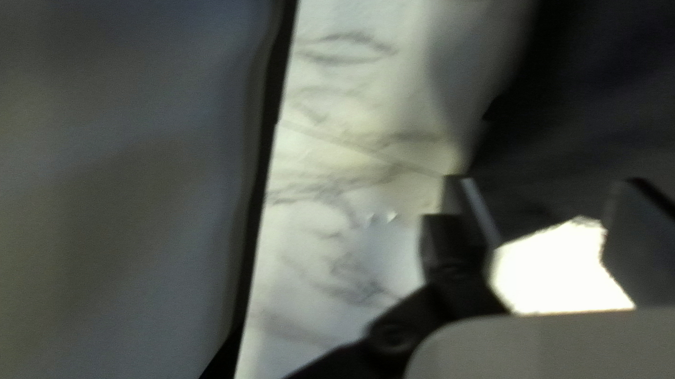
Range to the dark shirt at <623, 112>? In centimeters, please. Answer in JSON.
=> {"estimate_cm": 26.1}
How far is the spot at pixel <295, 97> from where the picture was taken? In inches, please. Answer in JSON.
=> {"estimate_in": 12.8}
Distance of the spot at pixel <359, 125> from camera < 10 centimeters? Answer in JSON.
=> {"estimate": false}
